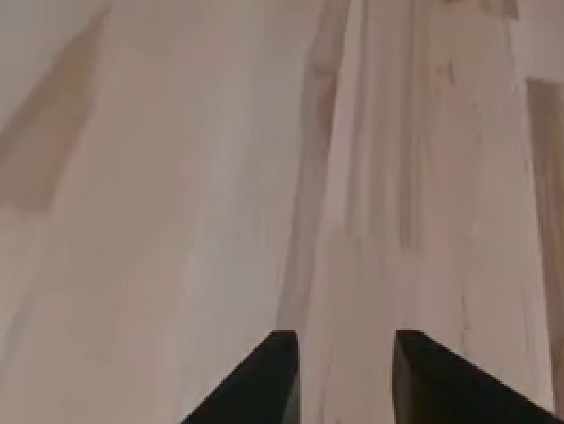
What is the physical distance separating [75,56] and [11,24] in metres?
0.031

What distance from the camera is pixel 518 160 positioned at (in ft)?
0.945

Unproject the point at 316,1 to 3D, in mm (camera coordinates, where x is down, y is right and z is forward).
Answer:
(-98, 16, 326)

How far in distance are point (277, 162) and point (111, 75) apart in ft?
0.250

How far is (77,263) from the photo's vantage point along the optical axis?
0.229 meters

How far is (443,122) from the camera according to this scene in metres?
0.294

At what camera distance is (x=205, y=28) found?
0.994ft

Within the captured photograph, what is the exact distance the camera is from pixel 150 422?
0.202 m

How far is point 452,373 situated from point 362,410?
135 millimetres

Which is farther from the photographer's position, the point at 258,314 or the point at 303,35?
the point at 303,35

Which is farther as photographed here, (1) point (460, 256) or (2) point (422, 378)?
(1) point (460, 256)

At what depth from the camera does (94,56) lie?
0.283 metres

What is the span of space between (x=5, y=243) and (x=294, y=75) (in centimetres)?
13.6

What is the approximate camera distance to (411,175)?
0.274 m

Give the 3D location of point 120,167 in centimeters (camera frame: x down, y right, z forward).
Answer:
(-1.6, -5.9, 25.4)

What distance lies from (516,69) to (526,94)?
0.054ft

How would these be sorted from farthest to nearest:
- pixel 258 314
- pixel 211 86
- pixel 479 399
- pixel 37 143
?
pixel 211 86
pixel 37 143
pixel 258 314
pixel 479 399

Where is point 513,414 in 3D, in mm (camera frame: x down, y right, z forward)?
(22, 25, 74)

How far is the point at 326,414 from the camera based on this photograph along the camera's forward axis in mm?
212

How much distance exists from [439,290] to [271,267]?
2.39 inches

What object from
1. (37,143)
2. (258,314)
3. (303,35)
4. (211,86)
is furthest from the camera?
(303,35)

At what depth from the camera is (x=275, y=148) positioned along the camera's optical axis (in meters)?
0.270
